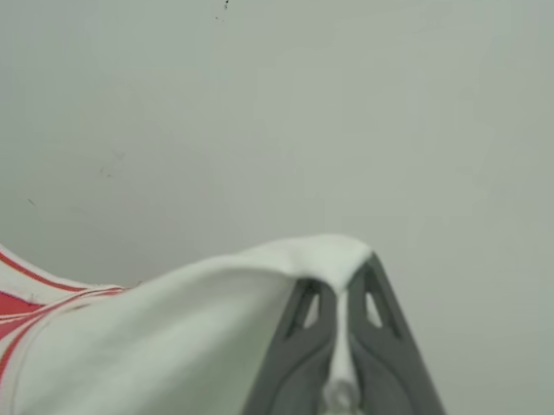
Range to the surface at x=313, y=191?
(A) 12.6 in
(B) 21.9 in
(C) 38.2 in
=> B
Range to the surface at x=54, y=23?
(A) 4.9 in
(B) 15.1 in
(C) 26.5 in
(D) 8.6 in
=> C
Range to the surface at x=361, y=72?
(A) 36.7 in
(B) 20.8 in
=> B
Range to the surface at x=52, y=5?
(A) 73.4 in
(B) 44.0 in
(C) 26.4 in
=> C
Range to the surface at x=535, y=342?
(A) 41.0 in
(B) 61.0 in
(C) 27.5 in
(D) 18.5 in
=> D
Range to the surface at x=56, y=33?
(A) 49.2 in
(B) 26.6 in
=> B
